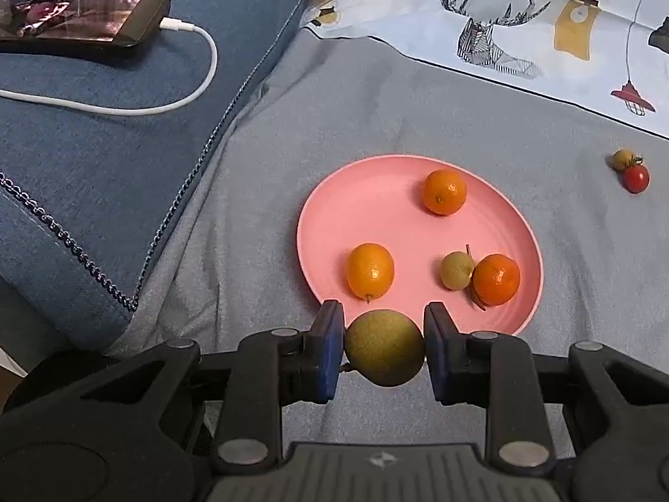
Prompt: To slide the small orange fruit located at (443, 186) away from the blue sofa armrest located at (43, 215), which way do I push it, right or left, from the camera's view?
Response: right

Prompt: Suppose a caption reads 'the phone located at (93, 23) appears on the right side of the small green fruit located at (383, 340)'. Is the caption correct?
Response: no

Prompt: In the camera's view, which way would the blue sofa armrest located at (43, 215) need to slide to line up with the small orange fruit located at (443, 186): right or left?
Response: right

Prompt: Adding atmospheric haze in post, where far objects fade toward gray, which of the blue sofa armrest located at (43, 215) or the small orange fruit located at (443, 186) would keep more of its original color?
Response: the blue sofa armrest

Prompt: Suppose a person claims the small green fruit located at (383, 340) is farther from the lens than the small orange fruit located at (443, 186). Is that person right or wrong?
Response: wrong

